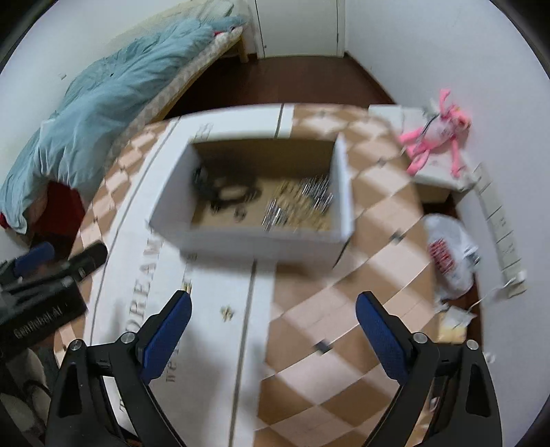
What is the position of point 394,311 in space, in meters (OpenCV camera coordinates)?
(0.122, 0.079, 0.179)

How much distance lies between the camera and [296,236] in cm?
15.5

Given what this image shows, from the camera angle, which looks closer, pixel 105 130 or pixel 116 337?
pixel 116 337

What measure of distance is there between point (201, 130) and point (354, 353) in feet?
1.36

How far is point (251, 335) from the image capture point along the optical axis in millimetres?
187

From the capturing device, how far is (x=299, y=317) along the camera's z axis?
0.626 ft

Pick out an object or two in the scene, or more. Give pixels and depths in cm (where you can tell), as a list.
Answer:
- pink plush toy (437, 134): 52.9 cm
- small ring (239, 214)
- open white cardboard box (241, 237): 17.0 cm
- white plastic bag (450, 258): 43.1 cm
- black bracelet (223, 193)
- wooden bead string (303, 213)

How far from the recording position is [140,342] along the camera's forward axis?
6.4cm

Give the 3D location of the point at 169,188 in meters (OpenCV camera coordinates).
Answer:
(-0.109, -0.048, 0.201)

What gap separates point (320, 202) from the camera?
237 millimetres

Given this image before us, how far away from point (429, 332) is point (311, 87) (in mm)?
1579

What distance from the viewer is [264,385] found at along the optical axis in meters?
0.16

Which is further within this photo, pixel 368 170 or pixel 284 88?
pixel 284 88

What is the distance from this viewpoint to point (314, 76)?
133.7cm

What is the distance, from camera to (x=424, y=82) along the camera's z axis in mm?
599

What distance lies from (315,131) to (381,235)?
198 mm

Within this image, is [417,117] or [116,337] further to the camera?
[417,117]

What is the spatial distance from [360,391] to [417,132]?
832 mm
